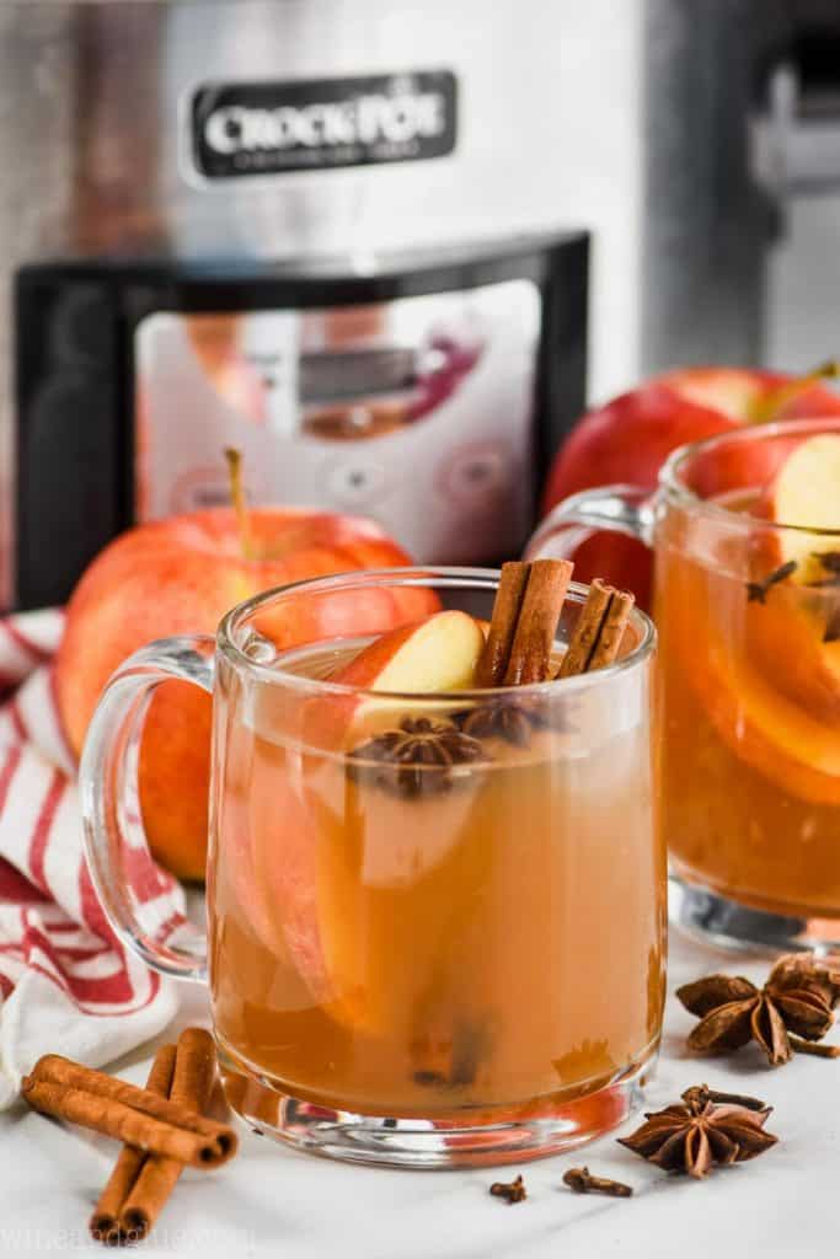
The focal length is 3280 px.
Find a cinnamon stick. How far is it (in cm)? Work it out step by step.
Location: (128, 1099)
Edge pixels: (33, 1069), (234, 1145)
Apparent size = √((234 − 33)² + (1145 − 1069)²) = 215 px
Actual size ≈ 3.9 cm
Depth = focal length × actual size / apparent size = 3280 × 3.9 / 215 = 59.5 cm
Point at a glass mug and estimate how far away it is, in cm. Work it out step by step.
Location: (408, 880)
Edge pixels: (217, 638), (599, 1132)
Apparent size = √((599 − 217)² + (1132 − 638)²) = 624 px
Actual size ≈ 11.0 cm
Depth = focal length × actual size / apparent size = 3280 × 11.0 / 624 = 57.8 cm
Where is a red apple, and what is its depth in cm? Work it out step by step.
Location: (192, 604)
Edge pixels: (78, 750), (320, 513)
Apparent size = √((320 − 78)² + (750 − 513)²) = 339 px
Actual size ≈ 7.4 cm
Depth = focal length × actual size / apparent size = 3280 × 7.4 / 339 = 71.6 cm
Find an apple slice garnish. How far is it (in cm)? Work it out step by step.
Location: (383, 826)
Edge pixels: (346, 1023), (410, 626)
Apparent size = √((410 − 346)² + (1023 − 626)²) = 402 px
Actual size ≈ 7.0 cm
Depth = focal length × actual size / apparent size = 3280 × 7.0 / 402 = 57.1 cm
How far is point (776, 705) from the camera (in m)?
0.649
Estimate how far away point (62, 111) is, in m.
0.787
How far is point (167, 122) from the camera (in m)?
0.793
